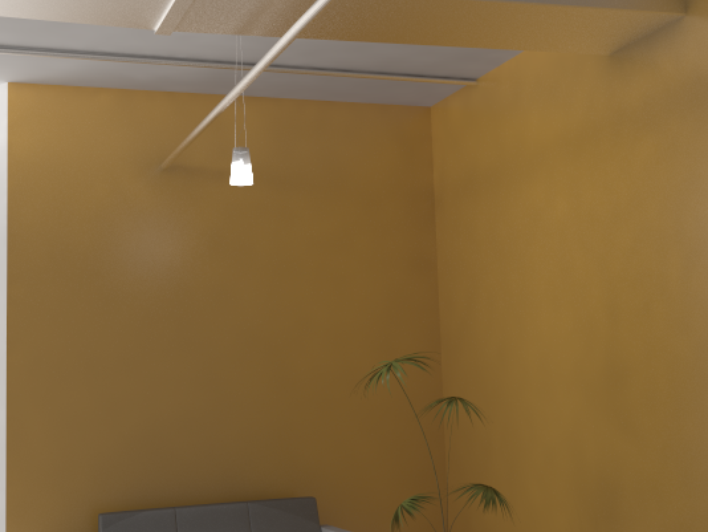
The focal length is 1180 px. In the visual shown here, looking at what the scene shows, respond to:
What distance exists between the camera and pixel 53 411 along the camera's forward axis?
34.0 ft

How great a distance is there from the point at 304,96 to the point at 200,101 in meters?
0.98

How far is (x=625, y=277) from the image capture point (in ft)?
27.7

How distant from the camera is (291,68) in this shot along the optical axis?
33.5 feet

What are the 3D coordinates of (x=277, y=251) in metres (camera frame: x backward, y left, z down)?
(-11.16, 0.71, -0.14)

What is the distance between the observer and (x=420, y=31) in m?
7.79

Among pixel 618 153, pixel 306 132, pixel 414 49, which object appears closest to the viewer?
pixel 618 153

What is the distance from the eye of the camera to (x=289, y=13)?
730 centimetres

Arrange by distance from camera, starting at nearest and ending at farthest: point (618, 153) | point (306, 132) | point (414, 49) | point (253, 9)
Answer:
point (253, 9)
point (618, 153)
point (414, 49)
point (306, 132)

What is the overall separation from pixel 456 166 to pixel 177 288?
9.41 ft

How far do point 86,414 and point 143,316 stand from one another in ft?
3.22

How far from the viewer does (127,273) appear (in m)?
10.7

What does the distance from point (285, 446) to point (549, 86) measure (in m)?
4.12

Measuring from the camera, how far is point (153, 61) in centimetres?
983

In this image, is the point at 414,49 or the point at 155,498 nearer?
the point at 414,49

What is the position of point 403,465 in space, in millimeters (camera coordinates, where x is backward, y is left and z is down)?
(-11347, -482, 1908)

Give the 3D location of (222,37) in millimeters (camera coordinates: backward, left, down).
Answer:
(-9356, 1041, -1808)

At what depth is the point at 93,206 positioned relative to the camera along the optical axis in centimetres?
1065

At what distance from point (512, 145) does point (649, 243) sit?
229cm

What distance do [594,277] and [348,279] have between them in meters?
3.15

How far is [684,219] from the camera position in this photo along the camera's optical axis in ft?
25.4

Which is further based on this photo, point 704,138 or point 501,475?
point 501,475

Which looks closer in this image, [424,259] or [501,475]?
[501,475]
